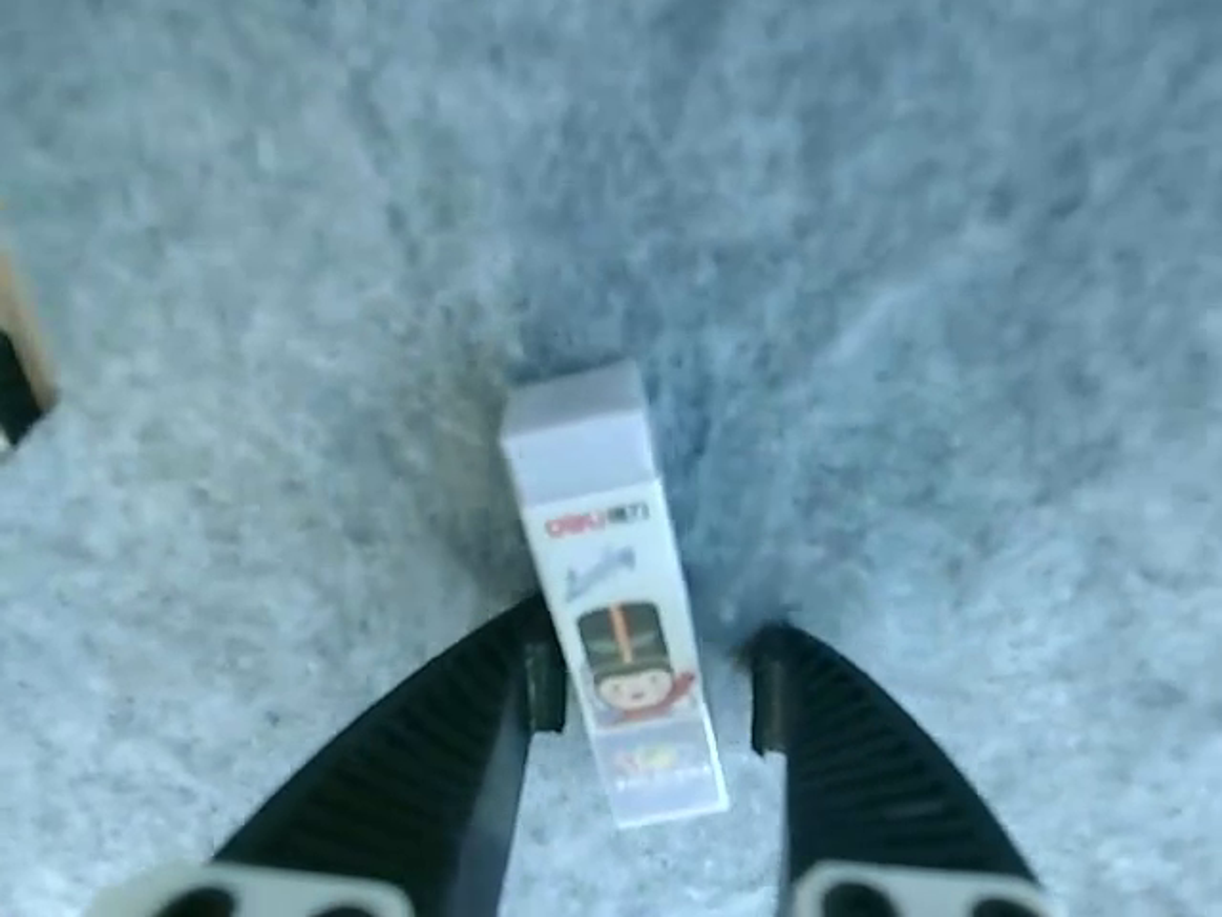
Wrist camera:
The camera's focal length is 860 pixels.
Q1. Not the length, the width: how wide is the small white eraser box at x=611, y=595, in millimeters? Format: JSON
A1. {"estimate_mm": 17}

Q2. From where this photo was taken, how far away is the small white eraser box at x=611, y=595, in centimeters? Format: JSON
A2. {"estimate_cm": 10}

